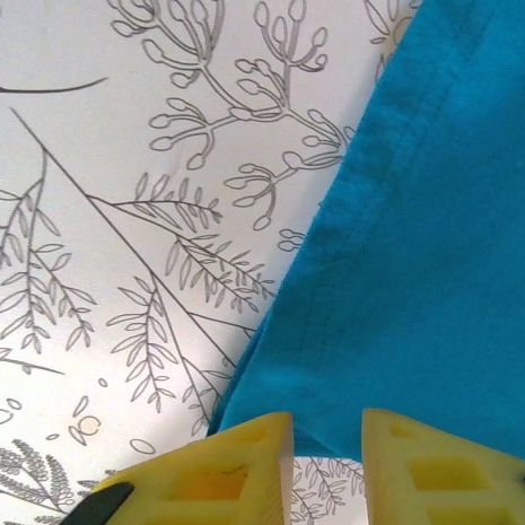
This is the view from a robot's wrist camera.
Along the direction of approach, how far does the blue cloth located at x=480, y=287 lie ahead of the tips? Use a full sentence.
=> In the pointing direction, the distance still to close between the jaws and the blue cloth located at x=480, y=287 is 2.4 inches.
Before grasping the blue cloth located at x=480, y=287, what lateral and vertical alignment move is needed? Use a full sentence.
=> Along its own axes, the gripper should go toward the blue cloth located at x=480, y=287 by 2.0 inches right and 0.1 inches up.
